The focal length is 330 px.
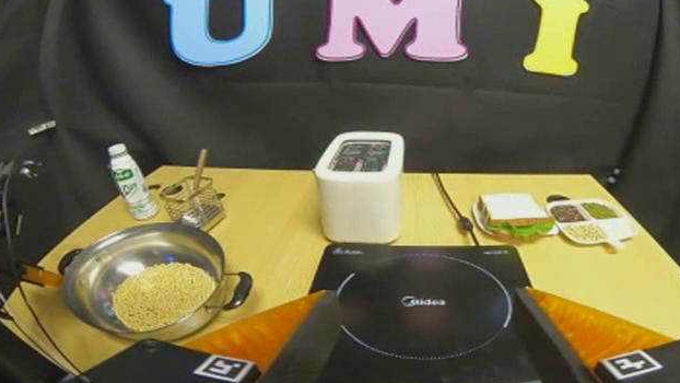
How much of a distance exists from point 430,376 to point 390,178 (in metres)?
0.289

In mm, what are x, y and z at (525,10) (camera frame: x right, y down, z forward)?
(390, -478, 554)

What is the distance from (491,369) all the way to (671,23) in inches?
41.21

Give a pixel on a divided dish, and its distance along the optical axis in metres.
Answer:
(593,221), 0.460 metres

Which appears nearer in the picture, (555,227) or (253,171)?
(555,227)

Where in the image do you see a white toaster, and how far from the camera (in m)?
(359,186), 0.447 m

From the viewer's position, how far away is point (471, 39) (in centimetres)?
62.8

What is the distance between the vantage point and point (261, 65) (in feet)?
2.456

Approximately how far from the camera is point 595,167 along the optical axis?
2.484ft

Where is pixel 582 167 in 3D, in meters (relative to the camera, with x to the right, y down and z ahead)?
(0.687, -0.076, 0.765)

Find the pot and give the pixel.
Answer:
[96, 276]

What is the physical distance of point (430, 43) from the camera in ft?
2.137

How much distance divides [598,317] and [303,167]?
2.812 ft

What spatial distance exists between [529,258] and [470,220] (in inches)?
5.85

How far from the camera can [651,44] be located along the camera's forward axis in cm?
49.2

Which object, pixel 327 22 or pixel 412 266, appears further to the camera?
pixel 327 22

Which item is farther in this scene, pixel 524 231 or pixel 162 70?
pixel 162 70

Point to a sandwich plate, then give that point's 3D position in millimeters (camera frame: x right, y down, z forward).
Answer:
(512, 215), at (264, 43, 464)

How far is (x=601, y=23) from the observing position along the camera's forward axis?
513mm

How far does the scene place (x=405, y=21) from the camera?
2.069ft

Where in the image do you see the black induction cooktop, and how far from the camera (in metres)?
[423,310], 0.329 metres

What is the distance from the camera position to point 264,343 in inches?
3.97
